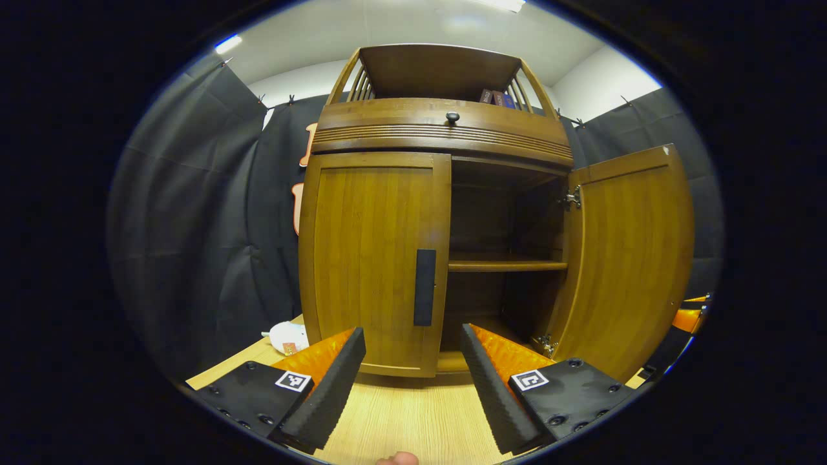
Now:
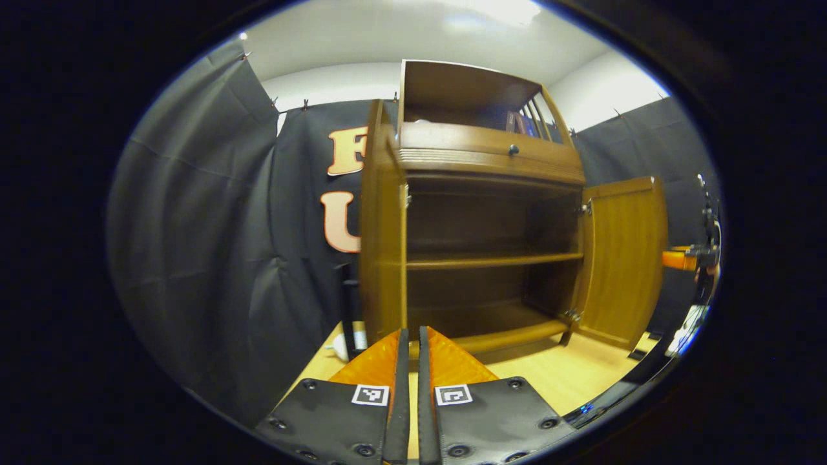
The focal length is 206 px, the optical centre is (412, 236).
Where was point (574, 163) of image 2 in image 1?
[557, 137]
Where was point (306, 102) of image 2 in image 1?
[292, 97]
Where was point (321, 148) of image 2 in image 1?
[298, 140]
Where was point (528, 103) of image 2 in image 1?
[511, 83]
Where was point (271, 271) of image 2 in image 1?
[244, 258]
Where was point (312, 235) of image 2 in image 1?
[285, 225]
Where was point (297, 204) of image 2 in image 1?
[274, 195]
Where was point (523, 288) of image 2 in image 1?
[501, 301]
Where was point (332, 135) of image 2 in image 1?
[308, 128]
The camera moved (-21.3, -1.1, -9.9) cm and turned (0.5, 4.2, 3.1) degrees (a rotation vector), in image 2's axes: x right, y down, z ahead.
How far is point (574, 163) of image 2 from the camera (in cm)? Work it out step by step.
Same point in image 1: (557, 137)
Lens distortion: too large to triangulate
Depth ≈ 45.7 cm
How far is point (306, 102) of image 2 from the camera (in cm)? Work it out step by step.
Same point in image 1: (292, 97)
Lens distortion: too large to triangulate
Depth ≈ 89.9 cm
